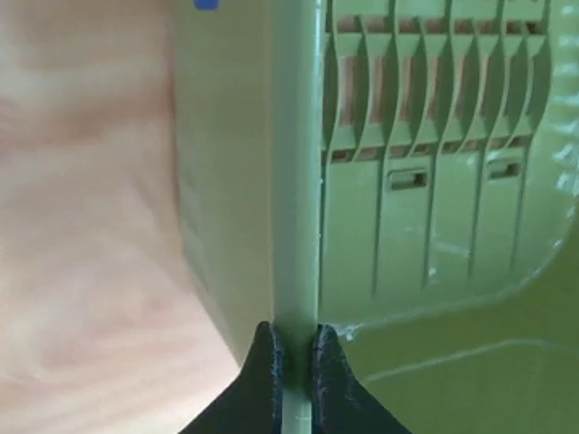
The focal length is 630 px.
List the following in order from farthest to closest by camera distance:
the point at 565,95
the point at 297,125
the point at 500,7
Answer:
the point at 565,95 → the point at 500,7 → the point at 297,125

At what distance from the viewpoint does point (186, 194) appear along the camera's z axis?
270mm

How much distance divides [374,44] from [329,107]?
34mm

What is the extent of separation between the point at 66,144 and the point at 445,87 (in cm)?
17.4

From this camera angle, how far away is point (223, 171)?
211 millimetres

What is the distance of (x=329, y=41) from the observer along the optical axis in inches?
10.80

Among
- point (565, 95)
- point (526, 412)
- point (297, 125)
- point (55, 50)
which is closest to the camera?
point (297, 125)

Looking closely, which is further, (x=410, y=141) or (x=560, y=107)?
(x=560, y=107)

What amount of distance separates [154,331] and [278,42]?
219 millimetres

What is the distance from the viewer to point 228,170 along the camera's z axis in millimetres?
207

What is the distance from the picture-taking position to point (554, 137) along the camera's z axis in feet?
1.104

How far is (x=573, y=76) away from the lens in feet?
1.084

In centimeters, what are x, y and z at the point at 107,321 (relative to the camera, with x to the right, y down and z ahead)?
(-8.6, 5.0, 29.6)

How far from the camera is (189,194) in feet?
0.863

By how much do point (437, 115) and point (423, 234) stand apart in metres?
0.061

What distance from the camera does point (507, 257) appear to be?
0.350 metres

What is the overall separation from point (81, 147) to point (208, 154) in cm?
7.1

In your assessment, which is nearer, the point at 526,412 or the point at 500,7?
the point at 526,412

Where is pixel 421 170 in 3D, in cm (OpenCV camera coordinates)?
(6.5, -2.3, 31.2)

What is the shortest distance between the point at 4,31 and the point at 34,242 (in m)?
0.086

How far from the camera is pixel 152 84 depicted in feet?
0.895

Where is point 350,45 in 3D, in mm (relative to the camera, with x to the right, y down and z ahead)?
(27, -74, 279)
